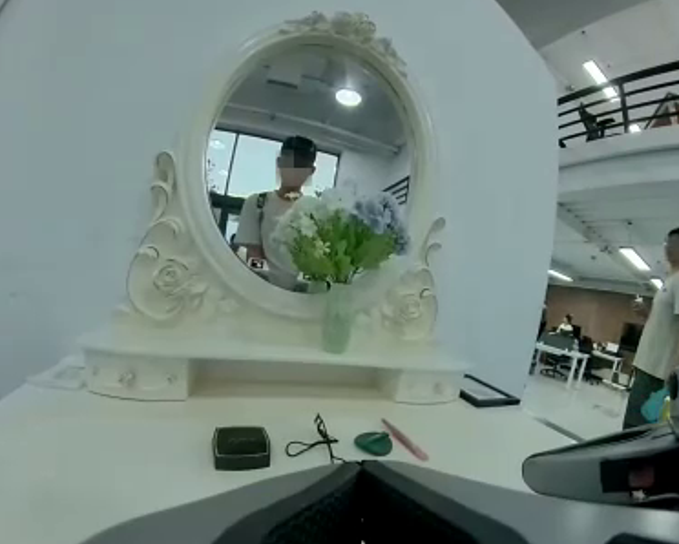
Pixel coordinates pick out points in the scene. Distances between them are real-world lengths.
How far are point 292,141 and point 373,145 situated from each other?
0.186m

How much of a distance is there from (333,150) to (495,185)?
0.486 meters

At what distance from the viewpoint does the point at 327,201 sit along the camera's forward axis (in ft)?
1.395

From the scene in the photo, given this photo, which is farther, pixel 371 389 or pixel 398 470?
pixel 371 389

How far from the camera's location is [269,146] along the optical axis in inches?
22.56

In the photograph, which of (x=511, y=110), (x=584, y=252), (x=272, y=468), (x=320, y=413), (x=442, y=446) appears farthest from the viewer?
(x=584, y=252)

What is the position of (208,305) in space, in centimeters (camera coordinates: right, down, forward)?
(-24.7, 5.7, 49.5)

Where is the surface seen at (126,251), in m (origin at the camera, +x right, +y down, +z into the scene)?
(-0.409, -0.057, 0.472)

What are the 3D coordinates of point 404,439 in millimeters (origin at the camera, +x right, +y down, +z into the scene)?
(96, 243, 350)

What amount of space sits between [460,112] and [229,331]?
2.598ft

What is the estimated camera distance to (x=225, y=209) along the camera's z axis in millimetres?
534

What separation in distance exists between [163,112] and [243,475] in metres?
0.640

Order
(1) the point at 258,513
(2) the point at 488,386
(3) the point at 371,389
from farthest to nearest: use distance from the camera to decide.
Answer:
(2) the point at 488,386
(3) the point at 371,389
(1) the point at 258,513

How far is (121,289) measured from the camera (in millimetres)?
452

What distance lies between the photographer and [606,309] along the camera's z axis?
11.504 feet

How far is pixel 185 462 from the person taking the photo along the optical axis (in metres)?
0.236

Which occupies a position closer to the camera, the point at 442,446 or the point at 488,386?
the point at 442,446

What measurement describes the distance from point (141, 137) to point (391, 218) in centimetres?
50.7

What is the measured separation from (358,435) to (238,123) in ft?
2.059

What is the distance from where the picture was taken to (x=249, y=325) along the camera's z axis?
0.519 meters

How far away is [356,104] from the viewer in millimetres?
628

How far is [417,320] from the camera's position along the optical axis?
624 millimetres
